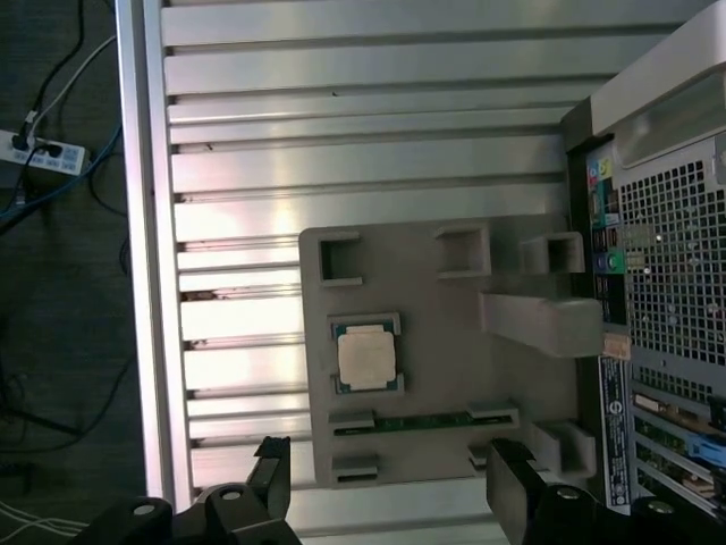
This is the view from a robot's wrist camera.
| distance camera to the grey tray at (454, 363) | 36.0 centimeters |
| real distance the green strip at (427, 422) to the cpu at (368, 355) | 7.1 centimeters |
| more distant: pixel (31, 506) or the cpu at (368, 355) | pixel (31, 506) |
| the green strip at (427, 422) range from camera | 34.9 centimeters |
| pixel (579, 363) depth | 35.9 centimeters |
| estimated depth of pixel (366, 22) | 36.3 centimeters |
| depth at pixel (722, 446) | 23.2 centimeters |
